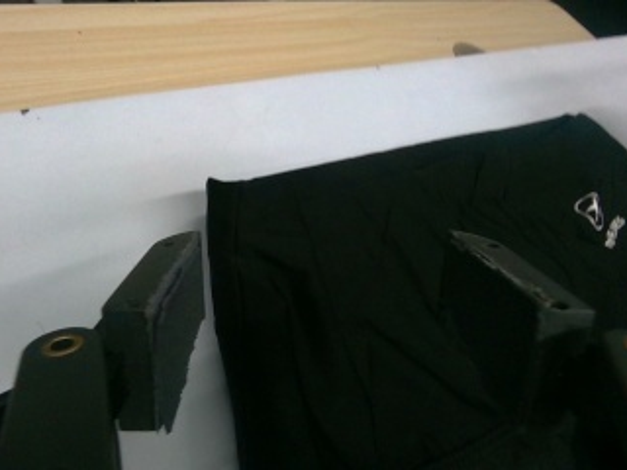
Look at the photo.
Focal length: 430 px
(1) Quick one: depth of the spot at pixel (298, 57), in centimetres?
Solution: Roughly 28.5 centimetres from the viewpoint.
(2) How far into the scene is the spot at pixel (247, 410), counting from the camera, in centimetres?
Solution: Maybe 13.7 centimetres.
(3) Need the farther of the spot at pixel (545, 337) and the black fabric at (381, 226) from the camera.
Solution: Probably the black fabric at (381, 226).
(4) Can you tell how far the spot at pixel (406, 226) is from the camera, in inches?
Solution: About 7.9 inches.
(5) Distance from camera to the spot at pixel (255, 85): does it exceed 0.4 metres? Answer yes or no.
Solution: No.
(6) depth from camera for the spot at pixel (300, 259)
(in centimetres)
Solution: 17.2 centimetres from the camera.
